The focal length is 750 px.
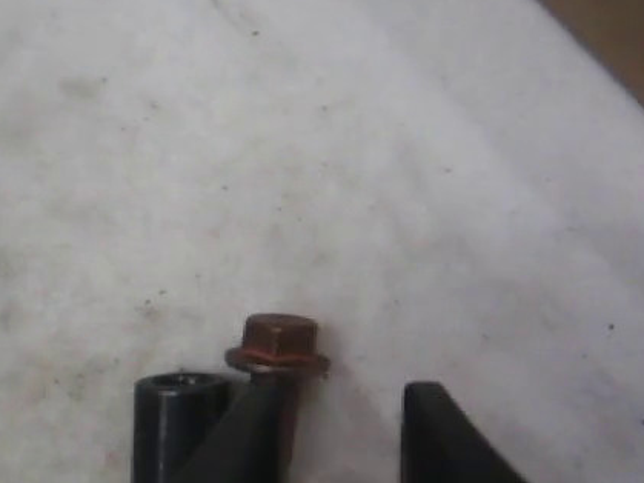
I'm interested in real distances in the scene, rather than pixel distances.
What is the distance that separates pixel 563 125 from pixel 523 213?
0.02 m

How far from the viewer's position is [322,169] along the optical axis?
0.525 ft

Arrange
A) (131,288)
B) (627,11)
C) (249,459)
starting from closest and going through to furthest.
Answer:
(249,459)
(627,11)
(131,288)

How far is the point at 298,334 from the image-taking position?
0.482 feet

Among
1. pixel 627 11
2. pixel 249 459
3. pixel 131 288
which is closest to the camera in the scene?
pixel 249 459

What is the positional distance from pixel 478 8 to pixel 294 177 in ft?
0.18

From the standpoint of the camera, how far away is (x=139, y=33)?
160mm

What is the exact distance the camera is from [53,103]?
15.9cm

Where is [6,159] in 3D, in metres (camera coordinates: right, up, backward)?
(-0.065, 0.017, -0.159)

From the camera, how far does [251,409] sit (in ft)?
0.34

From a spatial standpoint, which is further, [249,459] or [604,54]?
[604,54]

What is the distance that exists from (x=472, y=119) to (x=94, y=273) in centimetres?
8.6

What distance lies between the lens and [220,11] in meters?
0.16

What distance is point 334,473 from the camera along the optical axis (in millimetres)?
158

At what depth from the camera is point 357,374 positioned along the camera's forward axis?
0.521ft

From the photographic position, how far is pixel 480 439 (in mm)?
98

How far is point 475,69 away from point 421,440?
0.09 meters

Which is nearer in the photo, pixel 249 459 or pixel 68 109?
pixel 249 459

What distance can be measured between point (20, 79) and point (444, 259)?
0.316ft

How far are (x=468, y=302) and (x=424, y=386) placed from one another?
0.160 feet

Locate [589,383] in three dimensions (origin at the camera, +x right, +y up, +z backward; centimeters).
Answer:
(5.7, -3.0, -16.0)

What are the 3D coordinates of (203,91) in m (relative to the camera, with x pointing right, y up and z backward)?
(-0.025, 0.032, -0.160)

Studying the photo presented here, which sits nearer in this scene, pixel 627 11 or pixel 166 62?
pixel 627 11
